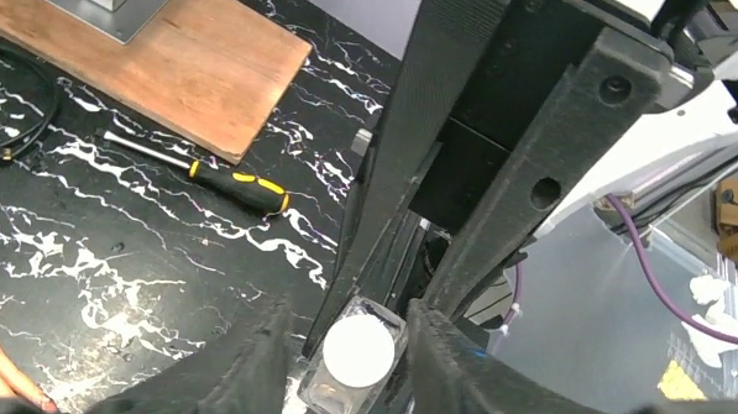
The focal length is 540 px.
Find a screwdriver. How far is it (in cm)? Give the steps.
Location: (246, 188)
Endpoints: (101, 137), (288, 204)
Size in the image = sqrt((288 - 101)**2 + (204 - 137)**2) = 199 px
Real size ~ 20.0 cm
Depth = focal length * real size / size in the image = 540 * 20.0 / 199 = 54.3 cm
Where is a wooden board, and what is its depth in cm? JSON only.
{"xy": [202, 72], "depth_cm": 61.0}
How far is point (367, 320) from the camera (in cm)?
11.9
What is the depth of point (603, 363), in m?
0.68
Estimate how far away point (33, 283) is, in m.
0.45
